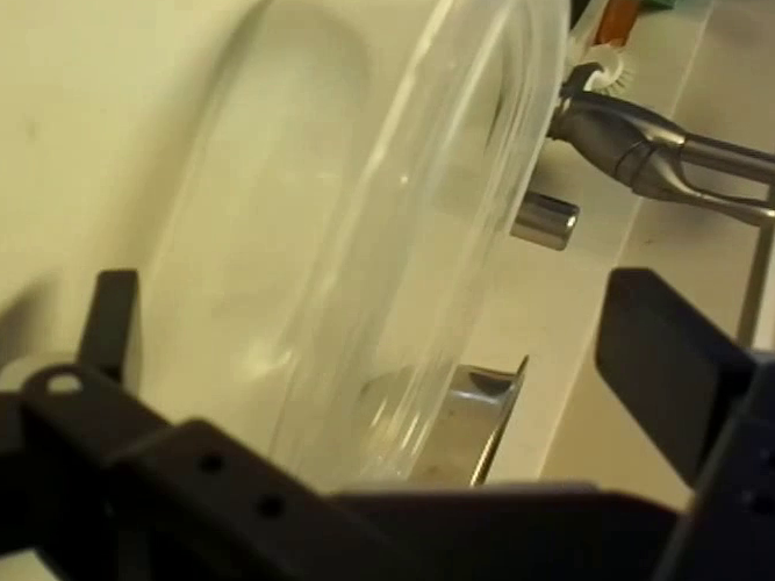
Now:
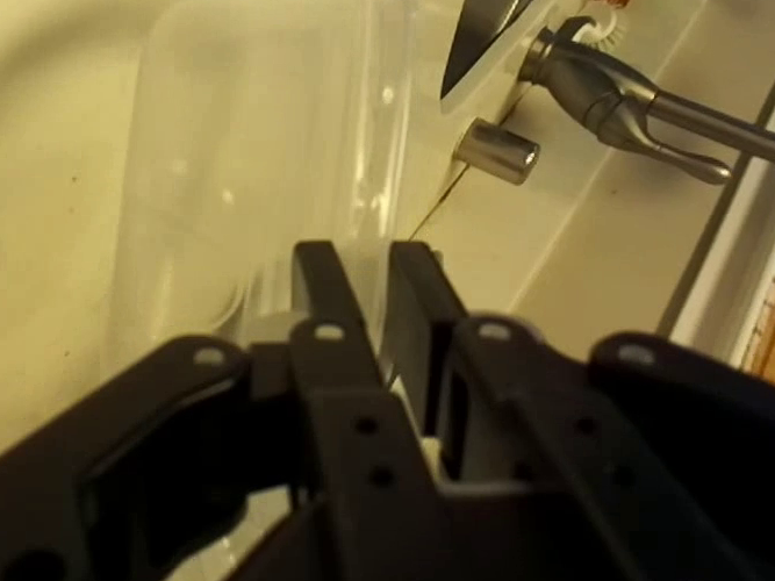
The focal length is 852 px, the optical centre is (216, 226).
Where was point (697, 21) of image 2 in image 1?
[698, 55]
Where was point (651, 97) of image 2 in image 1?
[680, 141]
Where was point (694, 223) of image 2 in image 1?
[740, 268]
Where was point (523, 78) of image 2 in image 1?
[547, 137]
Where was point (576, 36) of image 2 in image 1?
[588, 85]
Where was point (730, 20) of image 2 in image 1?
[729, 50]
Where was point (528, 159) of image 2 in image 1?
[569, 223]
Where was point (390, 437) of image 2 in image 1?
on the gripper
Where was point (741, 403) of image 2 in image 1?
on the gripper
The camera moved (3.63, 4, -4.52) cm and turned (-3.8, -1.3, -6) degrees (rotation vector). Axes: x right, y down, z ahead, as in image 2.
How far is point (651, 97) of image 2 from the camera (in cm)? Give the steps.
In image 1: (680, 141)
Lens distortion: small
Corrected for the turn = (680, 141) rotated by (3.8, 1.3, 6) degrees = (718, 133)
Shift in x = 718 - 651 = 67 px
Pixels from centre = 718 - 216 = 502 px
Depth = (focal length * move right - pixels from centre * move ahead) / shift = (852 * 3.63 - 502 * (-4.52)) / 67 = (3092.76 - (-2269.04)) / 67 = 5361.8 / 67 = 80.0 cm
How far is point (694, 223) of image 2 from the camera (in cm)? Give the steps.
In image 1: (740, 268)
Lens distortion: small
Corrected for the turn = (740, 268) rotated by (3.8, 1.3, 6) degrees = (761, 268)
Shift in x = 761 - 694 = 67 px
Pixels from centre = 761 - 216 = 545 px
Depth = (focal length * move right - pixels from centre * move ahead) / shift = (852 * 3.63 - 545 * (-4.52)) / 67 = (3092.76 - (-2463.4)) / 67 = 5556.16 / 67 = 82.9 cm
